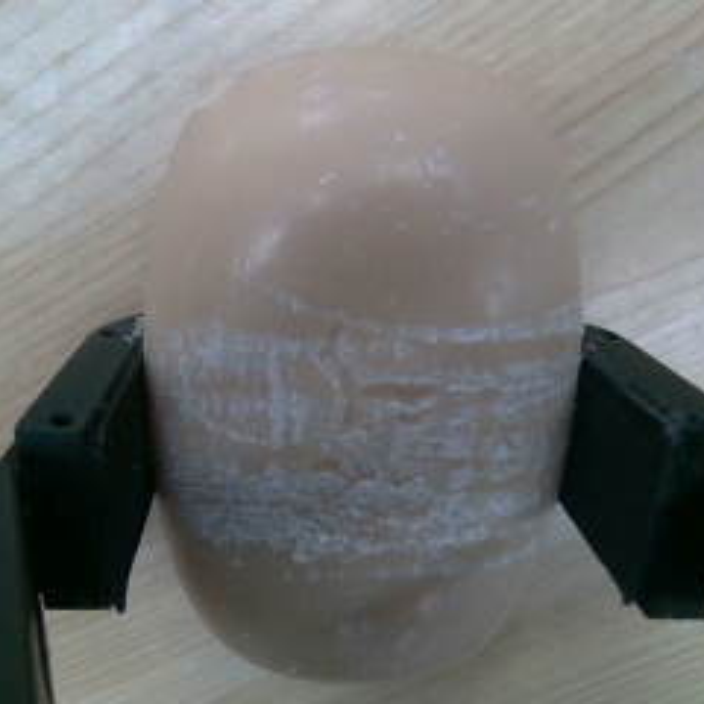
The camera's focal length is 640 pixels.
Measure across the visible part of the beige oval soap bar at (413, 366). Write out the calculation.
Physical span ≈ 5.2 cm
Edges: (148, 366), (576, 366)
Span in the image = 576 − 148 = 428 px
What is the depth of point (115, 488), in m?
0.07
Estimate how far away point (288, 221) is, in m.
0.07
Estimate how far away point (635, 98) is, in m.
0.09
